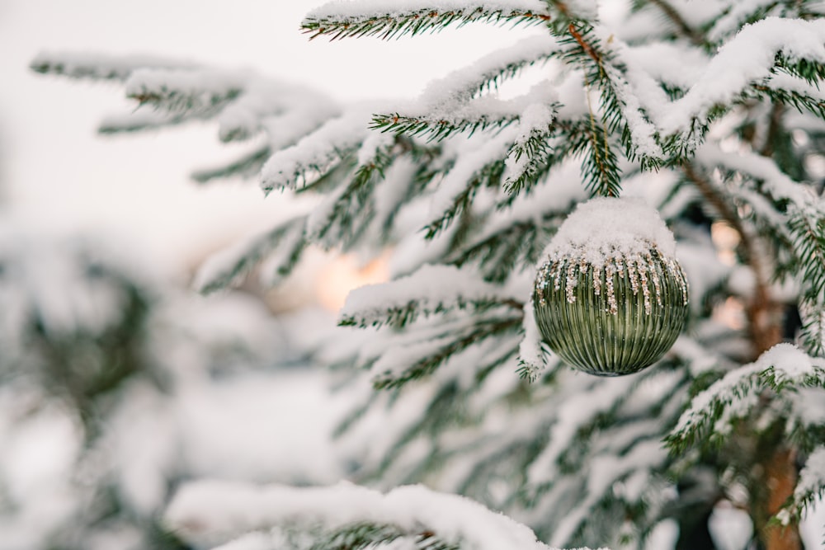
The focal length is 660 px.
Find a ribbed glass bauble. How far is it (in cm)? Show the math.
Pixel: (610, 289)
Edges: (604, 374), (619, 199)
Size in the image = √((619 − 604)² + (374 − 199)²) = 176 px
True size ≈ 9.0 cm
Distance = focal length × true size ÷ size in the image = 660 × 9.0 ÷ 176 = 33.8 cm
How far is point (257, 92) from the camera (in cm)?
47.7
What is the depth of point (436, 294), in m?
0.41
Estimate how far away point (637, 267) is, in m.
0.33
